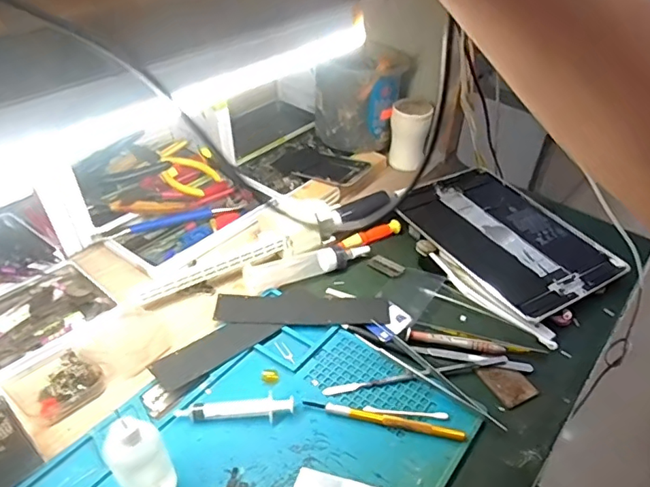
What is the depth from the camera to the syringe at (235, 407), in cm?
42.1
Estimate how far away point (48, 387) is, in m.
0.412
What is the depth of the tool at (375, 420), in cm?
43.1
